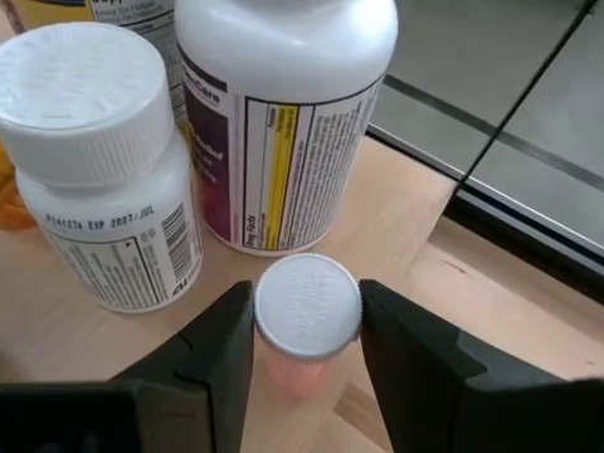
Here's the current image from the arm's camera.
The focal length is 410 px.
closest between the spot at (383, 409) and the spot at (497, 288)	the spot at (383, 409)
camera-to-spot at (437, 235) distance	26 centimeters
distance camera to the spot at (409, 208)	21 centimeters
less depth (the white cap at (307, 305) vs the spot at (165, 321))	the white cap at (307, 305)
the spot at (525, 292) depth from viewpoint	24 centimeters
